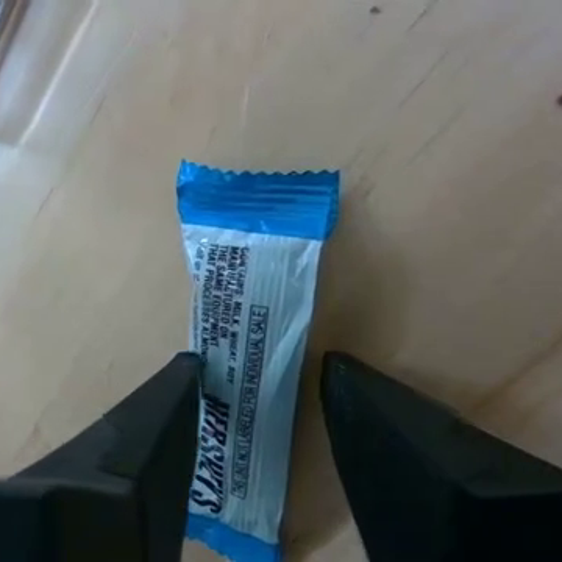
| fingertips to the blue-and-white bar at (250, 327) | 18 mm |
